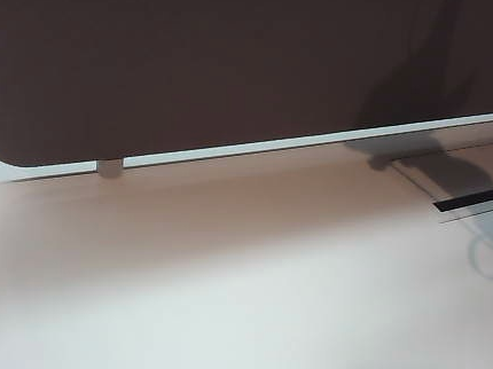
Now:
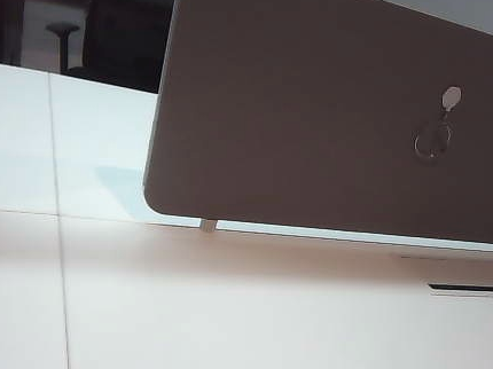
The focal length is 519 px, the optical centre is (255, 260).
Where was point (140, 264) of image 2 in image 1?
[0, 280]
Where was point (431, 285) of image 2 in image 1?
[437, 205]
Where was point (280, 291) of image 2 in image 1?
[235, 278]
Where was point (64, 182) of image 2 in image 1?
out of view
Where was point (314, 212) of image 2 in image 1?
[270, 120]
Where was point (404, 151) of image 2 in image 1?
[402, 6]
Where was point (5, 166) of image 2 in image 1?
out of view
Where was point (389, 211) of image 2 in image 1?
[376, 98]
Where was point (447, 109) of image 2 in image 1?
out of view
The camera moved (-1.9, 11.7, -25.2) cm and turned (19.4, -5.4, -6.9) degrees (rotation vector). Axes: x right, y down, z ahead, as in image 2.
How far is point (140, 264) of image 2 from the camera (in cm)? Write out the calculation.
Same point in image 1: (0, 280)
Lens distortion: small
Corrected for the turn = (0, 280) rotated by (-19.4, 5.4, 6.9) degrees = (34, 431)
Disparity in y = 431 - 264 = 167 px
Pixels from centre = 431 - 260 = 171 px
Depth = (focal length * move down - pixels from centre * move ahead) / disparity = (519 * 11.7 - 171 * (-25.2)) / 167 = (6072.3 - (-4309.2)) / 167 = 10381.5 / 167 = 62.2 cm
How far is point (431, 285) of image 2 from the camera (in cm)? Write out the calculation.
Same point in image 1: (437, 205)
Lens distortion: small
Corrected for the turn = (437, 205) rotated by (-19.4, 5.4, 6.9) degrees = (495, 412)
Disparity in y = 412 - 285 = 127 px
Pixels from centre = 412 - 260 = 152 px
Depth = (focal length * move down - pixels from centre * move ahead) / disparity = (519 * 11.7 - 152 * (-25.2)) / 127 = (6072.3 - (-3830.4)) / 127 = 9902.7 / 127 = 78.0 cm
